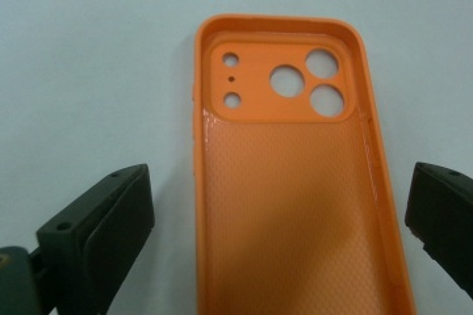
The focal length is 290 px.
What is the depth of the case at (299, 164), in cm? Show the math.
Real size: about 7.6 cm
Edge pixels: (195, 167), (385, 162)
Size in the image = sqrt((385 - 195)^2 + (167 - 162)^2) = 190 px
Depth = focal length * real size / size in the image = 290 * 7.6 / 190 = 11.6 cm
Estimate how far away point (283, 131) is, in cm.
12.3
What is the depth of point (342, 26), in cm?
13.2
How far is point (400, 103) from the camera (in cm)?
13.9
